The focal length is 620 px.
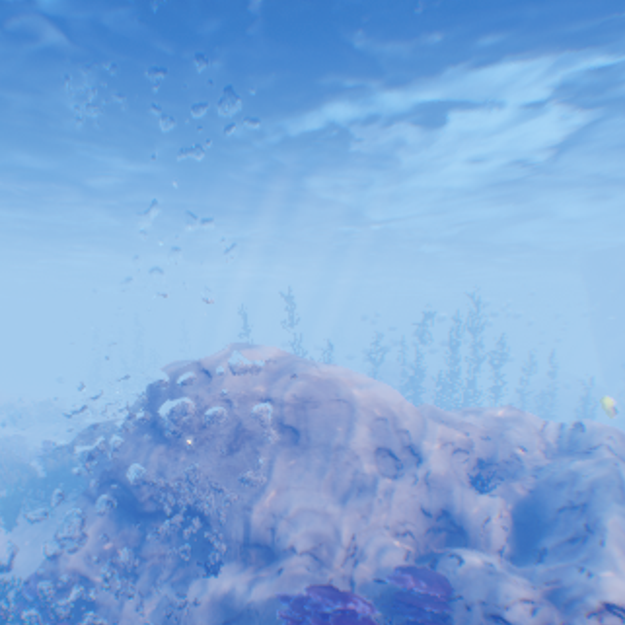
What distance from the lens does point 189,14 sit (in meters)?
14.2

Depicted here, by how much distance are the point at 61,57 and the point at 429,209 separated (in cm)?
2265

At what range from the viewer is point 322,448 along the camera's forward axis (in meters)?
11.7

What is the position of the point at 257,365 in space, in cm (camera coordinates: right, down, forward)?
(-119, 112, 1274)

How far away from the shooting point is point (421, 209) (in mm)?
34910

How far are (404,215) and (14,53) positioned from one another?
79.3ft

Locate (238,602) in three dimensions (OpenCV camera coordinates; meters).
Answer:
(-1.23, 4.83, 9.72)

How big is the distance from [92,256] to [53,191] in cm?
2266

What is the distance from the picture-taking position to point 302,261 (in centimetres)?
5578

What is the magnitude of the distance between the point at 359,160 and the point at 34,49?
13.4 m

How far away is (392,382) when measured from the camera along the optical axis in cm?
4276

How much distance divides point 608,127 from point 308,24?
12.3 m

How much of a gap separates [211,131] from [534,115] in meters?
10.0

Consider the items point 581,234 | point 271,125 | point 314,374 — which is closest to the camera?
point 314,374

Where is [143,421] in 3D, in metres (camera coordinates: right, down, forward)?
(-3.62, 2.32, 12.62)

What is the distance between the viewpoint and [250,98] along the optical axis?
62.3ft

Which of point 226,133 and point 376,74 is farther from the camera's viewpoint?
point 226,133

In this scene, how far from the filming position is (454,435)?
41.2 feet

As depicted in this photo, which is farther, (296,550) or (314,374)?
(314,374)

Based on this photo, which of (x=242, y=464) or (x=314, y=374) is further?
(x=314, y=374)

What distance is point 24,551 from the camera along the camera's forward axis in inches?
599

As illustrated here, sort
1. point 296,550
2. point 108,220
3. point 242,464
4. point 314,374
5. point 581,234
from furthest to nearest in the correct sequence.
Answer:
point 581,234, point 108,220, point 314,374, point 242,464, point 296,550

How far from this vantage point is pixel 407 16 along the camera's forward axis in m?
15.0
